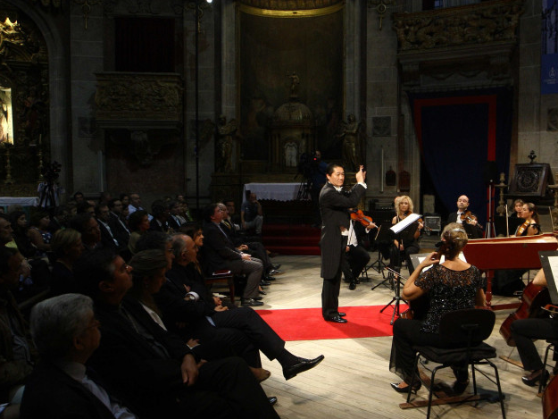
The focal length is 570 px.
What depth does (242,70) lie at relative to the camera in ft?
47.1

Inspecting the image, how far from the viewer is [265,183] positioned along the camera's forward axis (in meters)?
12.7

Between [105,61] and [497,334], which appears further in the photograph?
[105,61]

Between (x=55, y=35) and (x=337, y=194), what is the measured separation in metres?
10.0

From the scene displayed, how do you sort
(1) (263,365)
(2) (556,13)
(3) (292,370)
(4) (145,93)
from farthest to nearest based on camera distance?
(4) (145,93), (2) (556,13), (1) (263,365), (3) (292,370)

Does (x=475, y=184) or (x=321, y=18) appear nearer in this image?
(x=475, y=184)

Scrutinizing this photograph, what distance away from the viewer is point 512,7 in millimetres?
11037

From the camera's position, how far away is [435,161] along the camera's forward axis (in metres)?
12.6

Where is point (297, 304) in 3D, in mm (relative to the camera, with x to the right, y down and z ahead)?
(240, 1190, 7158)

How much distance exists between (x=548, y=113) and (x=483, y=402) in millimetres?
8347

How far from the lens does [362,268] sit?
8044mm

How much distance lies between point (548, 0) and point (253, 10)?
702 centimetres

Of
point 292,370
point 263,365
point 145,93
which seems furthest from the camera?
point 145,93

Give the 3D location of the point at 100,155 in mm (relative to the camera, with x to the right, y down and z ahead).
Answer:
(-4069, -1246, 13353)

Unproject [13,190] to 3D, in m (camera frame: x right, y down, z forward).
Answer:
(-6.13, -0.43, 13.67)

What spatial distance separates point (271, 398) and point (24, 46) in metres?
12.2

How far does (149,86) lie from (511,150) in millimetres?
7916

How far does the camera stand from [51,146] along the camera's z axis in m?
13.4

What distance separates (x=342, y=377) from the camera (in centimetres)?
457

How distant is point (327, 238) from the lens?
606 cm

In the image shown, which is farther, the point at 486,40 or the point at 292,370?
the point at 486,40

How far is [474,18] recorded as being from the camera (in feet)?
37.5

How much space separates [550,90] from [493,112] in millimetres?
1441
